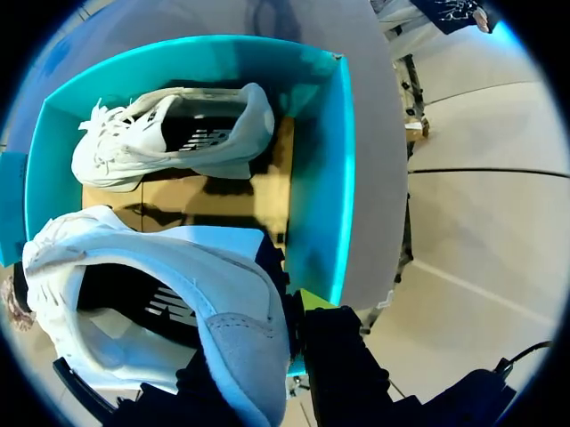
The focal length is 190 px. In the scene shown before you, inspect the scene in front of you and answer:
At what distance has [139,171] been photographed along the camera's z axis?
0.143 meters

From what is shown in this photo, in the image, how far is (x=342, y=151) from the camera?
0.124 m

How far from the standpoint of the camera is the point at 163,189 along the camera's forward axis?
21.5 cm

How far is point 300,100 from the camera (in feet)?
0.631

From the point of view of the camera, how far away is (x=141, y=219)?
21.1cm

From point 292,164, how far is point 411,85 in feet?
6.302

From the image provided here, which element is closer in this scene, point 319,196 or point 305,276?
point 319,196

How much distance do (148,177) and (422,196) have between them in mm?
1333

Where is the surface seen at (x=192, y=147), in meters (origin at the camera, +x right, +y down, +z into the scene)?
(-0.100, -0.078, 0.181)

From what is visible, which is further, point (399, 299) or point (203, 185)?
point (399, 299)

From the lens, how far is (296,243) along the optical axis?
223 mm

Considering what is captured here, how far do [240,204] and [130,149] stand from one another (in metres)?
0.154

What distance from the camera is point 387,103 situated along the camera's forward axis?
282mm

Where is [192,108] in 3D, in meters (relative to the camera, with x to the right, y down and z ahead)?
(-0.093, -0.113, 0.153)

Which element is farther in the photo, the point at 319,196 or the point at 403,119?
the point at 403,119

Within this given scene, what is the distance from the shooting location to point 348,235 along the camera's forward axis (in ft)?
0.418

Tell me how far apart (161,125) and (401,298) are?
154.7cm

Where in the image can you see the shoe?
(179, 303)
